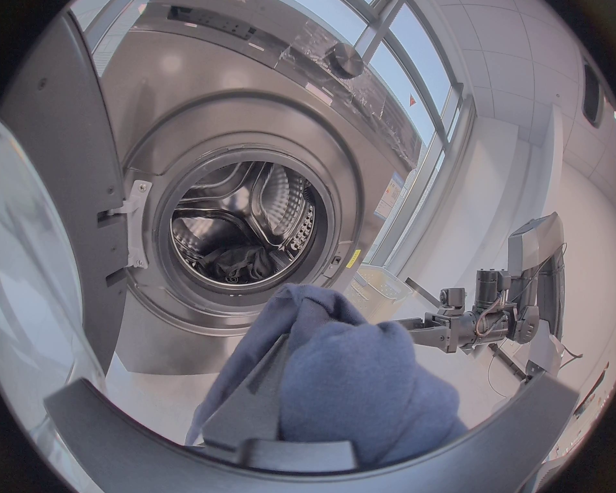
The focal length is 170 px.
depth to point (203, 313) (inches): 11.1
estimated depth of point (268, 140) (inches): 7.8
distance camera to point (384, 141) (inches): 10.6
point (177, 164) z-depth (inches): 6.3
